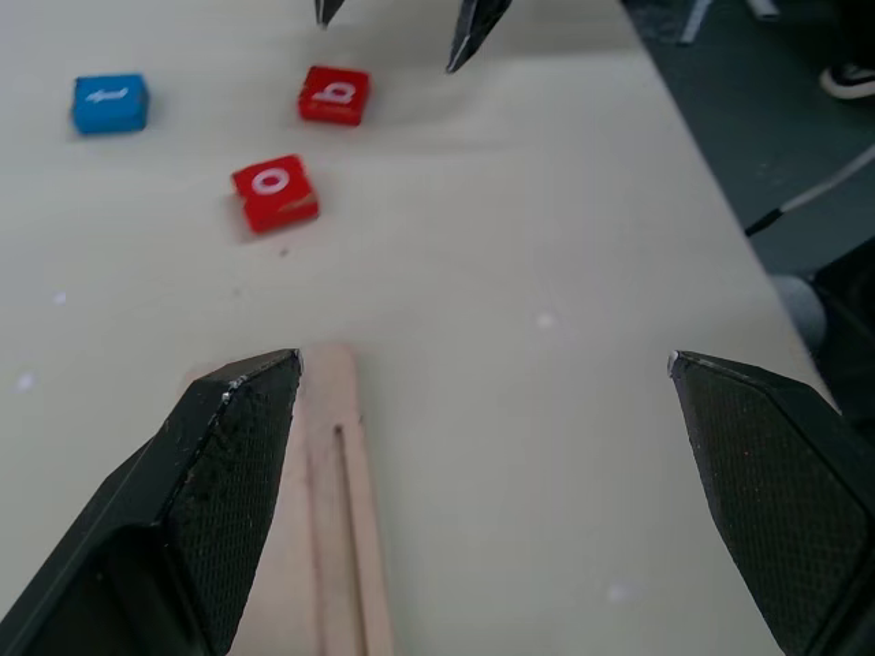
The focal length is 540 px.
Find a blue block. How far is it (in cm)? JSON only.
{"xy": [111, 103], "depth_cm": 24.6}
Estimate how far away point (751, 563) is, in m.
0.08
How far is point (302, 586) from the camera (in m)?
0.15
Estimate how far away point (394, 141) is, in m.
0.25
